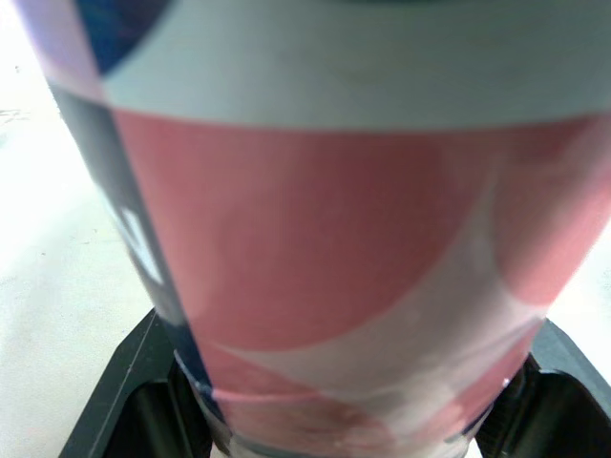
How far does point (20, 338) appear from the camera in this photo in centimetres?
11.0

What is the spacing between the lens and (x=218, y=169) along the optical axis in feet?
0.139

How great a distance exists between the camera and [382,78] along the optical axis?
3.7cm

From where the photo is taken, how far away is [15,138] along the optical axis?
19.8 centimetres

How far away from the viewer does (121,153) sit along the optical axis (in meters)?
0.046

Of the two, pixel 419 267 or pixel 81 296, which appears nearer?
pixel 419 267

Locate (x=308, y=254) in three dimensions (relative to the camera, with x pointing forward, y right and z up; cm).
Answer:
(4.5, 0.0, -0.3)

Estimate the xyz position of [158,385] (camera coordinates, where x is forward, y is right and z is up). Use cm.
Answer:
(6.0, -2.4, -2.5)

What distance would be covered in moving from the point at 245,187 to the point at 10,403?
4.01 inches

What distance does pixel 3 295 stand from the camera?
0.122 meters

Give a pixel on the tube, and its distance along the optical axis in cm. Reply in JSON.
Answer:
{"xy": [325, 248], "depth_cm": 4.5}

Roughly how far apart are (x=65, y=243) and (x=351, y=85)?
5.56 inches

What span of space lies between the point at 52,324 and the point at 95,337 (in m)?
0.015

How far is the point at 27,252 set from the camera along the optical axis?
13.6 centimetres

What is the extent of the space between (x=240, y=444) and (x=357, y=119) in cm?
5.6

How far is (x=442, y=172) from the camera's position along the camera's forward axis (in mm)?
42

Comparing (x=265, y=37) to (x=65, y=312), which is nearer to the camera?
(x=265, y=37)

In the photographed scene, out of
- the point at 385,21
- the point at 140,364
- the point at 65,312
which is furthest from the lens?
the point at 65,312
